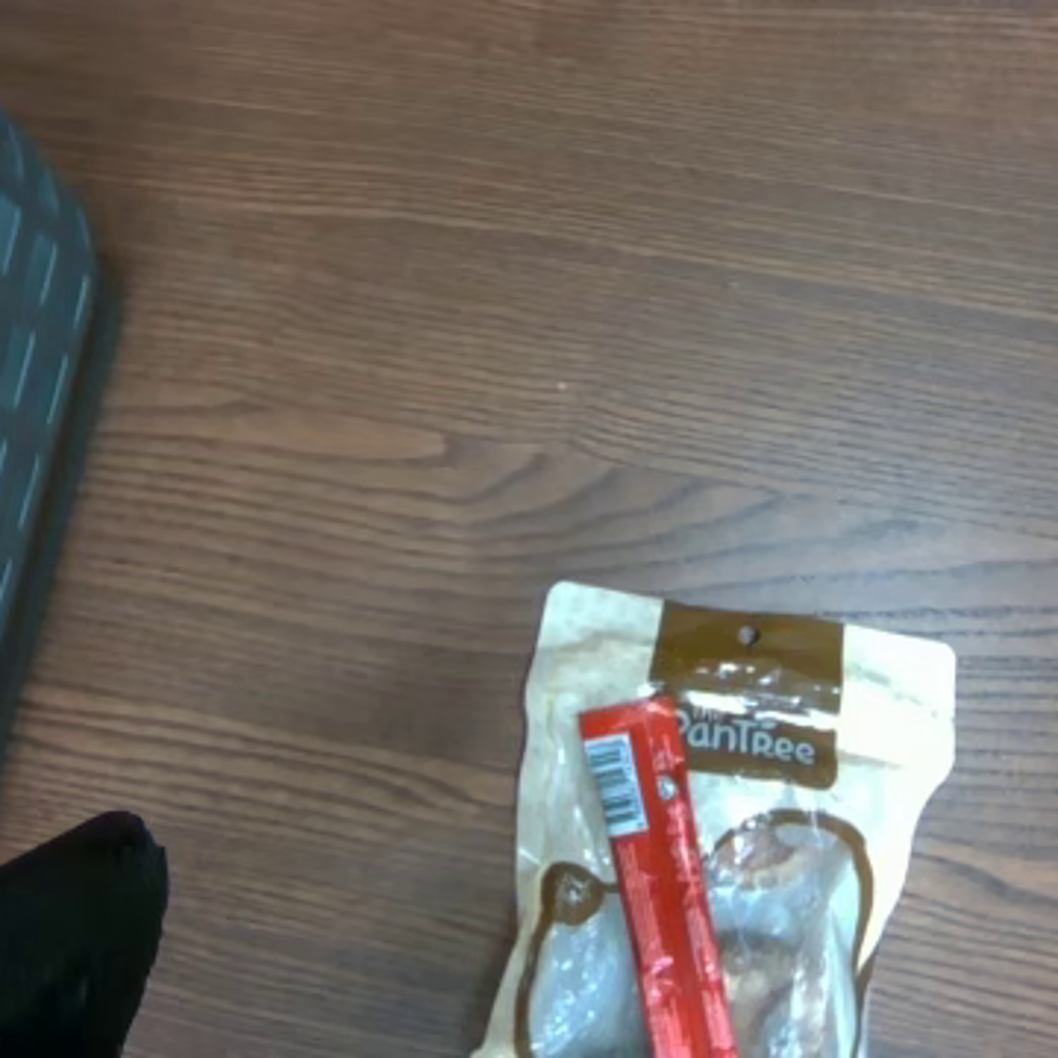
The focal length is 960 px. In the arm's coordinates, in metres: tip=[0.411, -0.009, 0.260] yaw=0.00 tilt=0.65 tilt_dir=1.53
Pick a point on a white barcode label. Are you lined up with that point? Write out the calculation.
White barcode label: at (606, 750)
Where the gripper would land if lowered straight down: (627, 766)
Offset right in the image ≈ -0.007 m
Offset up in the image ≈ 0.005 m
Image right, in the arm's axes = (cos(yaw), sin(yaw)) = (cos(0.00), sin(0.00)) = (1.000, 0.000)
Image up, in the arm's axes = (-sin(yaw), cos(yaw)) = (0.000, 1.000)
Move = offset right × image right + offset up × image up = -0.007 × (1.000, 0.000) + 0.005 × (0.000, 1.000) = (-0.007, 0.005) m
Target = tip + move = (0.411, -0.009) + (-0.007, 0.005) = (0.404, -0.004) m
Distance to move = √((-0.007)² + 0.005²) = 0.009 m
Lined up (within 0.02 m)? 0.009 < 0.02, so yes
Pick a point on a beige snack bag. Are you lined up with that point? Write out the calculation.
Beige snack bag: at (815, 700)
Where the gripper would land if lowered straight down: (627, 766)
Offset right in the image ≈ 0.068 m
Offset up in the image ≈ 0.023 m
Image right, in the arm's axes = (cos(yaw), sin(yaw)) = (cos(0.00), sin(0.00)) = (1.000, 0.000)
Image up, in the arm's axes = (-sin(yaw), cos(yaw)) = (0.000, 1.000)
Move = offset right × image right + offset up × image up = 0.068 × (1.000, 0.000) + 0.023 × (0.000, 1.000) = (0.068, 0.023) m
Target = tip + move = (0.411, -0.009) + (0.068, 0.023) = (0.479, 0.014) m
Distance to move = √(0.068² + 0.023²) = 0.072 m
Lined up (within 0.02 m)? 0.072 ≥ 0.02, so no
